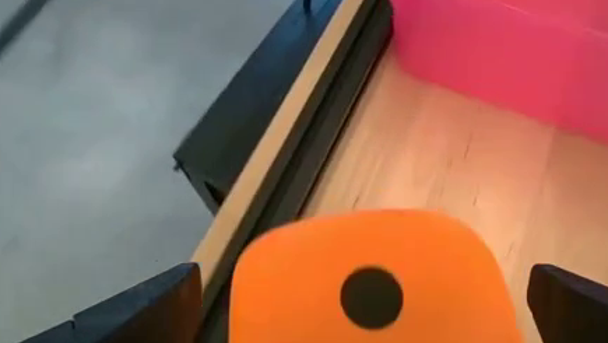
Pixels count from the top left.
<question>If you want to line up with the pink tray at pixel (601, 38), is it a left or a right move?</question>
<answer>right</answer>
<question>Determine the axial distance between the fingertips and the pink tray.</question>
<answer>about 0.101 m</answer>
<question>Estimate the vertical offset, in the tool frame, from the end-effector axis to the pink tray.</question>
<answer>up 0.057 m</answer>
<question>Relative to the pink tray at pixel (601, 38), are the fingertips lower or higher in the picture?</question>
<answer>lower</answer>
